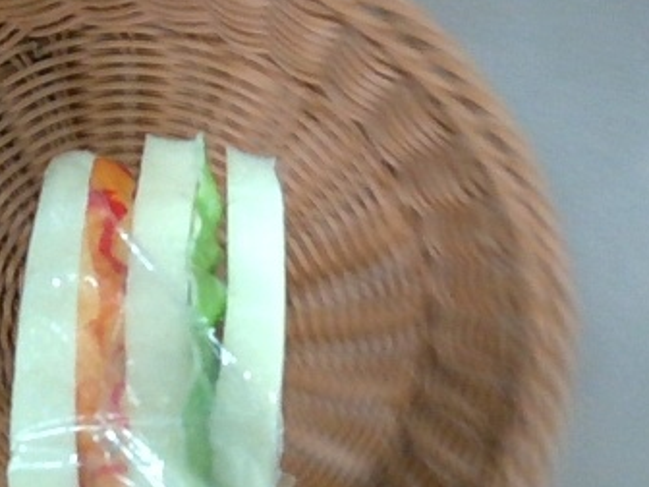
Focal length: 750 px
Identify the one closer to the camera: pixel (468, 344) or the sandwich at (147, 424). The sandwich at (147, 424).
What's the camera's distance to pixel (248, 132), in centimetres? 27cm.
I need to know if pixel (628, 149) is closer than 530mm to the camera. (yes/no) Yes.
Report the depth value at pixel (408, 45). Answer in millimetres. 237mm.
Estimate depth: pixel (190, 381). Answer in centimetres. 11cm.
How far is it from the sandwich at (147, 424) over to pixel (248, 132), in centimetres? 17cm.
